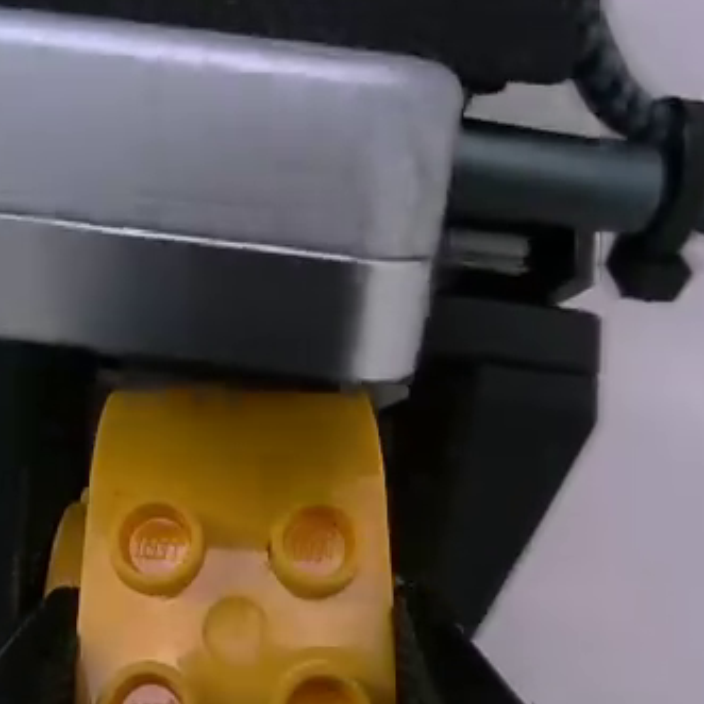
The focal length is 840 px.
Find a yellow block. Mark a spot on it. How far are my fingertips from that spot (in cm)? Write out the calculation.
Where the fingertips would meet: pixel (234, 632), depth ≈ 9.5 cm
Yellow block: pixel (237, 583), depth ≈ 8.6 cm
Ahead = object depth - fingertip depth = 8.6 - 9.5 = -0.9 cm
Right of the fingertips ≈ 0.0 cm
Down from the fingertips ≈ -0.8 cm
Distance = √(ahead² + right² + down²) = √((-0.9)² + 0.0² + (-0.8)²) = 1.2 cm
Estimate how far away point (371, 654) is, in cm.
8.4
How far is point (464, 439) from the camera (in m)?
0.12
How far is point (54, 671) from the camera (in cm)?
7.7
